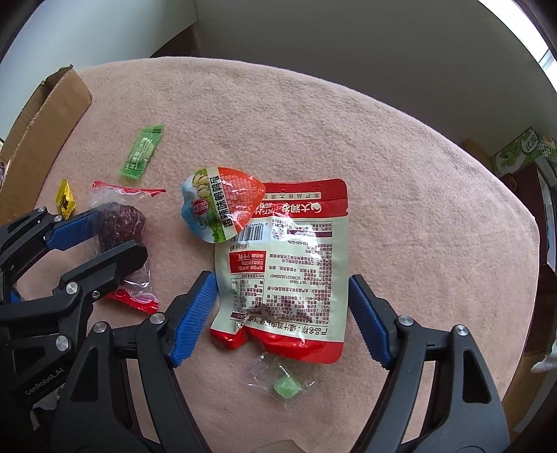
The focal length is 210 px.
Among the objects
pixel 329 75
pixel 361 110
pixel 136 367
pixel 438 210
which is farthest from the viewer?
pixel 329 75

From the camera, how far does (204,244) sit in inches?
4.75

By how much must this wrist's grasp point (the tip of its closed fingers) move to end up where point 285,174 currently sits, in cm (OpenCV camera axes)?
(0.3, -6.5, 0.4)

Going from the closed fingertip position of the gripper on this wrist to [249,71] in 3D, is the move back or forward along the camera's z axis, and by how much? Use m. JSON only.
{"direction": "forward", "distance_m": 0.030}

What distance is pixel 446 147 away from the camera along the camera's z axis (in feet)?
0.479

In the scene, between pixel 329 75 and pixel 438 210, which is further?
pixel 329 75

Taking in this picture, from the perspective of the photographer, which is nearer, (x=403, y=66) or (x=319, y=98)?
(x=319, y=98)

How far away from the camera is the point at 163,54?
1.540 ft

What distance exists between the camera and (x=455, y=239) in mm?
125

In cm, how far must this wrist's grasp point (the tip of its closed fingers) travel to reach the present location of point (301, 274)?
2.9

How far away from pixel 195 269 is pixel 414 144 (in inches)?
7.43

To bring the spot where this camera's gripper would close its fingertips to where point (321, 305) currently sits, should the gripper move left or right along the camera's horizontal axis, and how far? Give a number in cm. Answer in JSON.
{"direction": "right", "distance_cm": 2.0}

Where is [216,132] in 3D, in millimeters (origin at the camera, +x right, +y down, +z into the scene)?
(-45, -63, 141)

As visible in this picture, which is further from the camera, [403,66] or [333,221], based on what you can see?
[403,66]

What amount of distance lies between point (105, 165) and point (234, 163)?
0.388 ft

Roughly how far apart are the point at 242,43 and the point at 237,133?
61.3cm

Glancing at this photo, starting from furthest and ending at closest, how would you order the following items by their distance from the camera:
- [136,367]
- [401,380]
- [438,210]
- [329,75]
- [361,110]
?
[329,75] > [361,110] > [438,210] > [136,367] > [401,380]

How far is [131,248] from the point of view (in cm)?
9.0

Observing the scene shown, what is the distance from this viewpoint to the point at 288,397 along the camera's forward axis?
9.0 centimetres

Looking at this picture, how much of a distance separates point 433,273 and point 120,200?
208 millimetres

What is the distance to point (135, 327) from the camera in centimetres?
6.4

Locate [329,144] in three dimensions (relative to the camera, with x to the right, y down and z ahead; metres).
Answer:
(0.035, -0.052, 0.140)

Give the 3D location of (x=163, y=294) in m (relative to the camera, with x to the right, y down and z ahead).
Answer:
(-0.070, 0.046, 0.111)

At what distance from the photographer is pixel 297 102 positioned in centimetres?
15.0

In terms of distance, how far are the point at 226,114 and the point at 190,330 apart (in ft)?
0.472

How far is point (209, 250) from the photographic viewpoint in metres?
0.120

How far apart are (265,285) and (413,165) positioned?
0.454ft
